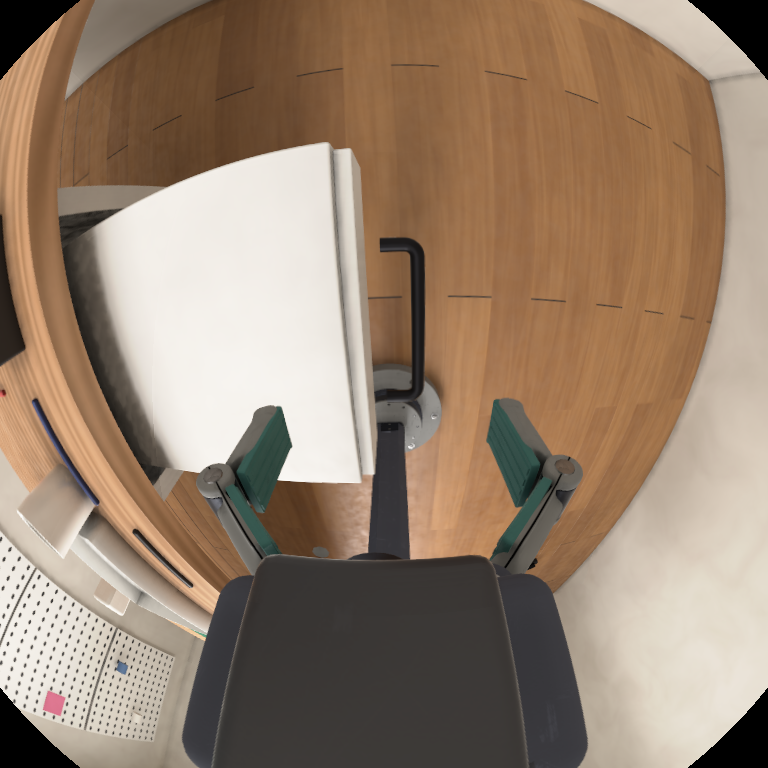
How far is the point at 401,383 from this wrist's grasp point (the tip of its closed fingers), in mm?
817

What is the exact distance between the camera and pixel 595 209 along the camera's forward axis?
67.1 cm

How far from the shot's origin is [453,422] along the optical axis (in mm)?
1079

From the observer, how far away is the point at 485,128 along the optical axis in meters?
0.59

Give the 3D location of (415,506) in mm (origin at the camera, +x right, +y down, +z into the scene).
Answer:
(151, 588, 1328)

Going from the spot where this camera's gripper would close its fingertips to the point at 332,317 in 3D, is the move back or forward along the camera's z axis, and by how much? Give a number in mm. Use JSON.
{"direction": "forward", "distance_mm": 99}

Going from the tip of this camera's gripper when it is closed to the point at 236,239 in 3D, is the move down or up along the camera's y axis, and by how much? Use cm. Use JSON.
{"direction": "up", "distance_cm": 13.7}

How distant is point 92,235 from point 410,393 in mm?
415

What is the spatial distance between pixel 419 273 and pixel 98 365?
0.41 metres

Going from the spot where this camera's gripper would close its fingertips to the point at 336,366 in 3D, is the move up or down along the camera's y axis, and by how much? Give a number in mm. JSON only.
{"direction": "up", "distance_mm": 34}

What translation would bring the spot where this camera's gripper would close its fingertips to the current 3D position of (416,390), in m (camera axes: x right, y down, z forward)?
(0.033, -0.012, 0.178)

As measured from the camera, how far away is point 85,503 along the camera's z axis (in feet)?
0.80

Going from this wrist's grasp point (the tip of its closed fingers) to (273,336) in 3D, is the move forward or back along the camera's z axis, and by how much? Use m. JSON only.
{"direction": "forward", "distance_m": 0.108}

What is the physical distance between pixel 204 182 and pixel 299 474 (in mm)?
317

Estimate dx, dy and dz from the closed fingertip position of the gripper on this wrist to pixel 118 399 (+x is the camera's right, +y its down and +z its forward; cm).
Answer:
(-35.9, 0.2, 14.8)

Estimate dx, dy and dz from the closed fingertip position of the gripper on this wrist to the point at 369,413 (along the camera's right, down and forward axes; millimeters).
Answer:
(-16, 11, 158)

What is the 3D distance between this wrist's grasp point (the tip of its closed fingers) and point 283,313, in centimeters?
15.1

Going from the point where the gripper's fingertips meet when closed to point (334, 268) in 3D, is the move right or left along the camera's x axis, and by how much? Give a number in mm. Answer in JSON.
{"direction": "left", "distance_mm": 40}

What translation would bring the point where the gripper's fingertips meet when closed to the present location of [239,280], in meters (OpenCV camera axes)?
(-0.124, -0.106, 0.083)

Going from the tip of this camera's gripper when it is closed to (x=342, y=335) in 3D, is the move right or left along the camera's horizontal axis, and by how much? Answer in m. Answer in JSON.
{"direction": "left", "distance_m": 0.036}
